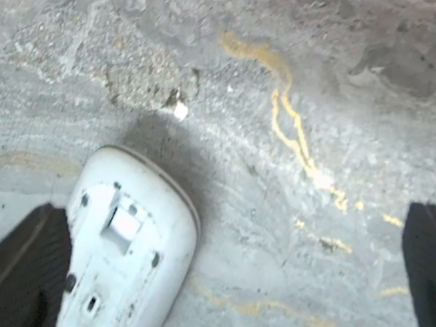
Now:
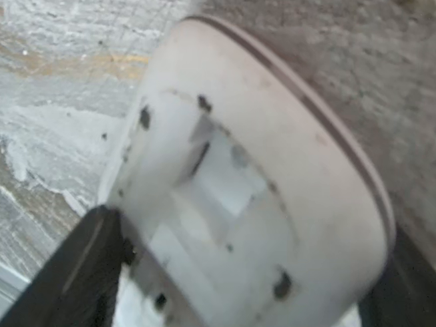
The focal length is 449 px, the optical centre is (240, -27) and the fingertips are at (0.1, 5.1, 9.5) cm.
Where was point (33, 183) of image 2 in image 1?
out of view
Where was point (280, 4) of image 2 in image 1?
[73, 111]
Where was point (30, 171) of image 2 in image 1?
out of view
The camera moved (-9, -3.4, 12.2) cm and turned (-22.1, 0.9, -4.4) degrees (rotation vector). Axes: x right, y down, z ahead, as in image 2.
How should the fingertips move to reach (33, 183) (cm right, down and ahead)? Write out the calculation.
Same point in image 1: out of view, so can't triangulate
Depth ≈ 14.4 cm
Right of the camera ≈ -6.6 cm
Down from the camera ≈ 6.3 cm
From the fingertips = (right, down, depth) - fingertips = (-6.6, 6.3, 14.4) - (0.1, 5.1, 9.5) = (-6.7, 1.2, 4.9) cm
Is that point where the fingertips would close? no
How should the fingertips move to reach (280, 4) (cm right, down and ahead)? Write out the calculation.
Same point in image 1: (73, 111)
Lens distortion: small
Corrected for the turn = (73, 111) rotated by (22.1, -0.9, 4.4) degrees = (68, -79)
Disparity in x = 68 - 280 = -212 px
Pixels from centre = 68 - 240 = -172 px
Depth = (focal length * move right - pixels from centre * move ahead) / disparity = (449 * (-9) - (-172) * 12.2) / (-212) = (-4041 - (-2098.4)) / (-212) = -1942.6 / (-212) = 9.2 cm
Right of the camera = (x - centre x) * depth / focal length = (280 - 240) * 9.2 / 449 = 0.8 cm
Down from the camera = (y - centre y) * depth / focal length = (4 - (-27)) * 9.2 / 449 = 0.6 cm
From the fingertips = (right, down, depth) - fingertips = (0.8, 0.6, 9.2) - (0.1, 5.1, 9.5) = (0.7, -4.5, -0.3) cm
Is that point where the fingertips would close? no
